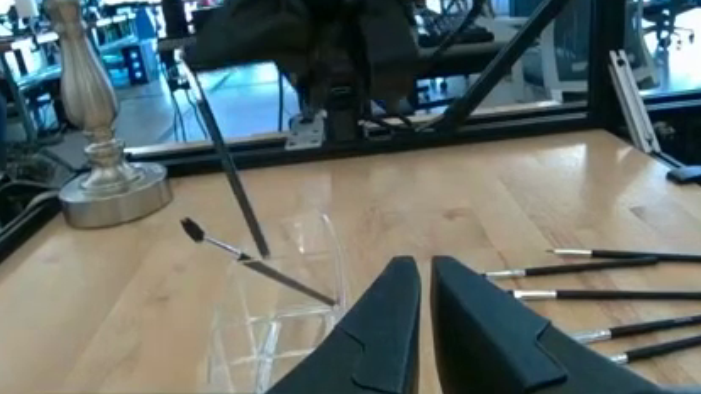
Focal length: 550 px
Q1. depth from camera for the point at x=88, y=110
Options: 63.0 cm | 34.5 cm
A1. 63.0 cm

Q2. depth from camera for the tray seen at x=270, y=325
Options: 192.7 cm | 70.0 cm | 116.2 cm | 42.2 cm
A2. 42.2 cm

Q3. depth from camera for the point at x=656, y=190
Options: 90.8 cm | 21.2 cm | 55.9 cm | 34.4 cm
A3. 55.9 cm

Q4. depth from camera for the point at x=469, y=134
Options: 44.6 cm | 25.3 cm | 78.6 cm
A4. 78.6 cm

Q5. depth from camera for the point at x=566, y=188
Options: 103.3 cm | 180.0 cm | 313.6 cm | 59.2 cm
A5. 59.2 cm

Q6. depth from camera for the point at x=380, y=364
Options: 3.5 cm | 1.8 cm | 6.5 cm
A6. 6.5 cm

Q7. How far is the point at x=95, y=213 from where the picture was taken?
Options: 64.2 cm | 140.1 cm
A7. 64.2 cm

